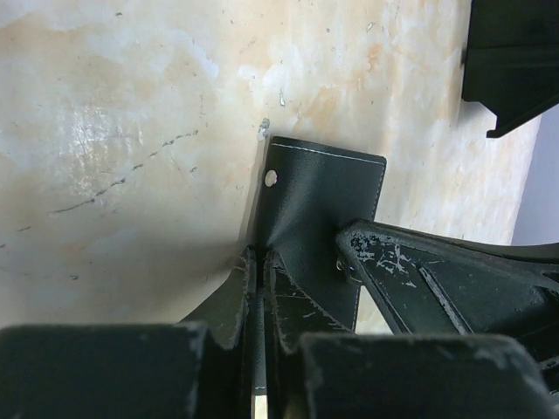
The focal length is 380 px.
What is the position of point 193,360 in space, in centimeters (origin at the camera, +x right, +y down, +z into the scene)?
(-0.7, 1.3, 3.2)

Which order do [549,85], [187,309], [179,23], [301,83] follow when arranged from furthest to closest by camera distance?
[549,85]
[301,83]
[187,309]
[179,23]

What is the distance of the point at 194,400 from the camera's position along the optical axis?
0.102 feet

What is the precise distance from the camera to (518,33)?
261 mm

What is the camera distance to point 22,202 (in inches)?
3.46

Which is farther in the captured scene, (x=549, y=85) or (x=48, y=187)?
(x=549, y=85)

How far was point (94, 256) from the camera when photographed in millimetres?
104

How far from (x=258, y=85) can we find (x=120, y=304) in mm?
88

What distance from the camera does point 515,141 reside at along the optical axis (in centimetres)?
48.3

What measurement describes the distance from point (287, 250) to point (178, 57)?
85mm

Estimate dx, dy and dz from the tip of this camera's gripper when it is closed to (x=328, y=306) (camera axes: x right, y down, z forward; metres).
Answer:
(0.032, 0.029, 0.039)

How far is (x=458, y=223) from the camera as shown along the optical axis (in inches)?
14.46

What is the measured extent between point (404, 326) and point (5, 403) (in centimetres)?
15.6

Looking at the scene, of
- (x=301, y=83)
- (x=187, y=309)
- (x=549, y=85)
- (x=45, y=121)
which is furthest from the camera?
(x=549, y=85)

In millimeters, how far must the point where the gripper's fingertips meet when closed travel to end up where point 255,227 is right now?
13

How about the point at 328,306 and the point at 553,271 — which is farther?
the point at 328,306

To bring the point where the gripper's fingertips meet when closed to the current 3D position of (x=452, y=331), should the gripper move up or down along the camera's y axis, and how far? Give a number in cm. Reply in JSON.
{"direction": "down", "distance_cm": 3.0}

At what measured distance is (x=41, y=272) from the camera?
0.309 ft

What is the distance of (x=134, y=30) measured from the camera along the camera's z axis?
0.327ft

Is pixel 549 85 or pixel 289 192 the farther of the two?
pixel 549 85

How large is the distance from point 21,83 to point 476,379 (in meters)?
0.10

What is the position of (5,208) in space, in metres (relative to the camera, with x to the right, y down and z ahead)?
(-0.065, 0.000, 0.085)

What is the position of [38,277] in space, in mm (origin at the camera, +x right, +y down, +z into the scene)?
(-62, 18, 94)

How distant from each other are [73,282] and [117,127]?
4.5 centimetres

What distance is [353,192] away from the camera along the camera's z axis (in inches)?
7.16

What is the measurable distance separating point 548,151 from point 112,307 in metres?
0.71

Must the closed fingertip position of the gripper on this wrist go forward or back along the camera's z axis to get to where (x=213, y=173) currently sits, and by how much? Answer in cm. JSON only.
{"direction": "back", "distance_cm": 1.8}
